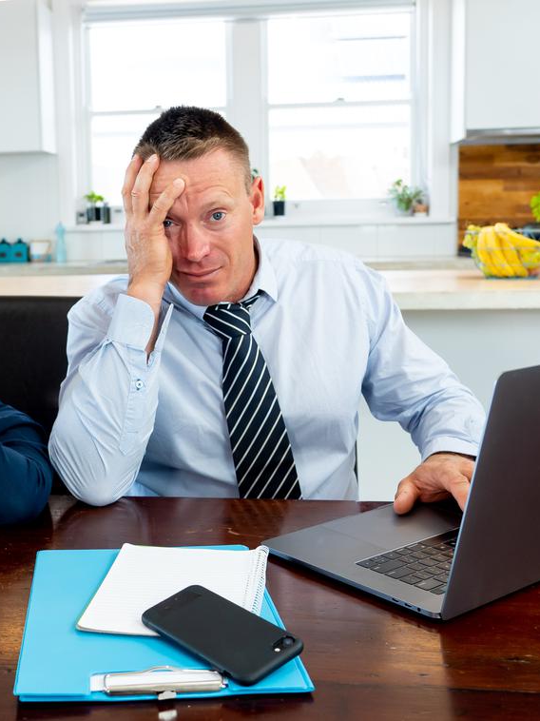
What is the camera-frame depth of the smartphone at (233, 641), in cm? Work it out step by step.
Edges: (161, 600), (280, 667)
Real span parallel to the image plane ≈ 11.6 cm
Span in the image = √((280 - 161)² + (667 - 600)²) = 137 px
Focal length ≈ 910 px
Depth = focal length · real span / span in the image = 910 · 11.6 / 137 = 77.1 cm
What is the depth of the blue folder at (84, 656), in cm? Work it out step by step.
Edges: (13, 681), (313, 683)
Real span parallel to the image plane ≈ 25.2 cm
Span in the image = √((313 - 13)² + (683 - 681)²) = 300 px
Depth = focal length · real span / span in the image = 910 · 25.2 / 300 = 76.4 cm
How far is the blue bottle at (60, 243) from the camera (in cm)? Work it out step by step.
Edges: (60, 223), (60, 263)
Real span parallel to the image plane ≈ 22.3 cm
Span in the image = 263 - 223 = 40 px
Depth = focal length · real span / span in the image = 910 · 22.3 / 40 = 507.3 cm
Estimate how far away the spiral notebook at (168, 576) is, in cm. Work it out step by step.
Edges: (95, 592), (264, 594)
Real span parallel to the image plane ≈ 16.9 cm
Span in the image = √((264 - 95)² + (594 - 592)²) = 169 px
Depth = focal length · real span / span in the image = 910 · 16.9 / 169 = 91.0 cm
